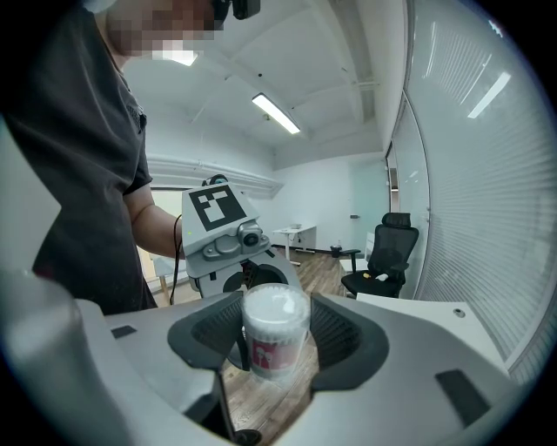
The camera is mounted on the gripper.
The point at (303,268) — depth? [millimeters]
2571mm.
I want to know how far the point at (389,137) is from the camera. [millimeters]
1541mm.
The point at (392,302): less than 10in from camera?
Nope.
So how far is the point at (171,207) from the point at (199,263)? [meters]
2.696m.
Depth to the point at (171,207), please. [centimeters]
200.4cm.
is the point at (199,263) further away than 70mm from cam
Yep.
